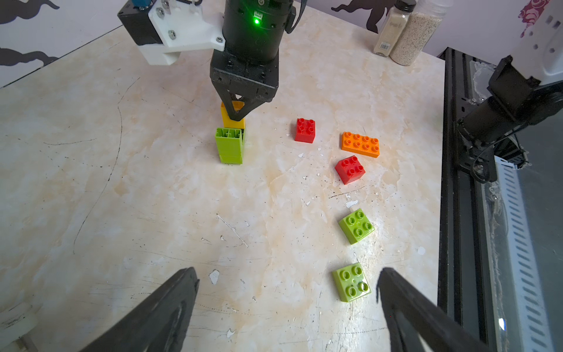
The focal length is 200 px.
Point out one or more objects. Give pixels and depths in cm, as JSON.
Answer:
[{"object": "green bricks", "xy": [228, 149], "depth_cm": 27.1}, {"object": "yellow brick", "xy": [233, 122], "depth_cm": 29.4}]

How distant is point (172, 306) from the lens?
0.267 ft

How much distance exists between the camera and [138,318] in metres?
0.066

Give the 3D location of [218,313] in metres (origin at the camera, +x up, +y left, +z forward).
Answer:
(-0.147, 0.071, 0.212)

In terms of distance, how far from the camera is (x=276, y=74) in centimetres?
20.3

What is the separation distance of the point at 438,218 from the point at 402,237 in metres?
0.074

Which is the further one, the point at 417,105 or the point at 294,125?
the point at 417,105

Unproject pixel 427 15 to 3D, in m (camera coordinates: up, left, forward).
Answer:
(0.302, -0.303, 0.412)

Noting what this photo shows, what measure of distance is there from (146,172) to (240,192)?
0.135 metres

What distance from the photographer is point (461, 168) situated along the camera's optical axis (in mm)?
346

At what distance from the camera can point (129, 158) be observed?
28.4 centimetres

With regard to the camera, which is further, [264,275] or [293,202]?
[293,202]

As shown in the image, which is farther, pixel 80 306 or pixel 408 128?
pixel 408 128

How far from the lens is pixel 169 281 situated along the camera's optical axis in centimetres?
8.4

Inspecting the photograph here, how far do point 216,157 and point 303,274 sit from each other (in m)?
0.197

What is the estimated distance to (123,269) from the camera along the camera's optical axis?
0.221m

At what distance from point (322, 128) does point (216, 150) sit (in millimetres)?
189

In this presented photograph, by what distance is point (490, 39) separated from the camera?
0.518 m
